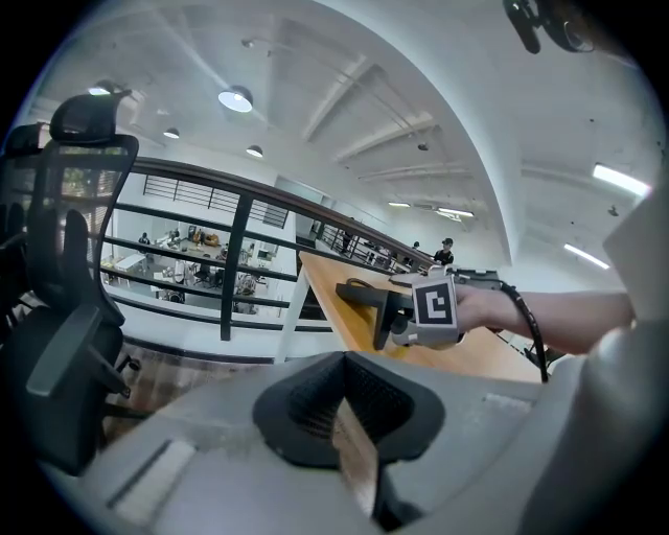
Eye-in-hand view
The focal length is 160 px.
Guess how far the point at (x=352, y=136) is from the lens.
I'd say 11.3 feet.
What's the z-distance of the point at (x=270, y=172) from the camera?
The point at (x=270, y=172) sits about 13.8 feet away.
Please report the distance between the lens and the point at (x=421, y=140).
8.1 feet or so.
